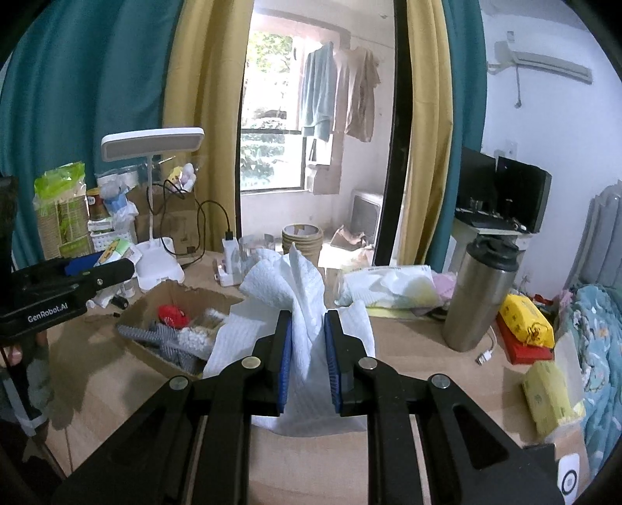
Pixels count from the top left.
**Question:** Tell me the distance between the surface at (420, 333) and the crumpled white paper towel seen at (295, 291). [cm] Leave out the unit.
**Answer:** 31.0

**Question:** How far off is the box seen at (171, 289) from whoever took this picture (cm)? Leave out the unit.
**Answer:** 33.2

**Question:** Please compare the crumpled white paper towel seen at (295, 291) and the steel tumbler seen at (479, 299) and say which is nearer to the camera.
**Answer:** crumpled white paper towel

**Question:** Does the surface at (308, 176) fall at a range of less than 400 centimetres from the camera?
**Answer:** yes

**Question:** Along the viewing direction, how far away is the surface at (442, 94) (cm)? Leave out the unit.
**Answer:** 69.9

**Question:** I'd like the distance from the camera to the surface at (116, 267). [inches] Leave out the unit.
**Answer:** 5.9

